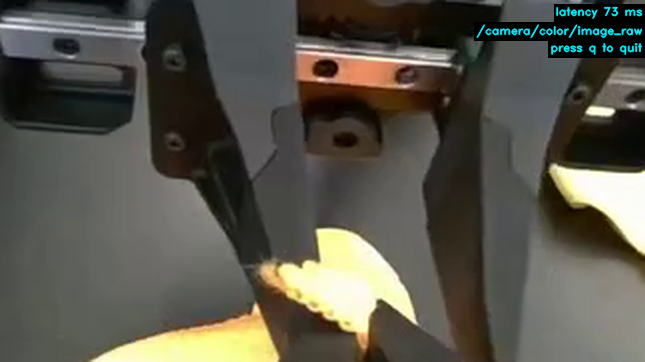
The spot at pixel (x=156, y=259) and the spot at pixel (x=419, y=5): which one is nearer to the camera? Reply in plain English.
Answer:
The spot at pixel (x=419, y=5), I think.
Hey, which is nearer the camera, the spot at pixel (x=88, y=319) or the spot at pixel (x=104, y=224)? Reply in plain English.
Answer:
The closer one is the spot at pixel (x=88, y=319).
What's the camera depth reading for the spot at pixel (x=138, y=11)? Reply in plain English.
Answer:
Estimated at 15.1 centimetres.
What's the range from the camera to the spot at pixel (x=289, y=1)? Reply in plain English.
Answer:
Around 13.8 centimetres.
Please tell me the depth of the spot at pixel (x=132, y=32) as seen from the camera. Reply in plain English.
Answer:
I'd estimate 14.9 centimetres.
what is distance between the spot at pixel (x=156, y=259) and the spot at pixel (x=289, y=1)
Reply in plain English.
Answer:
About 15.0 centimetres.
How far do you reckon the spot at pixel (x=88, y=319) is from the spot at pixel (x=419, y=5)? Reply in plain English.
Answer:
15.4 centimetres or so.
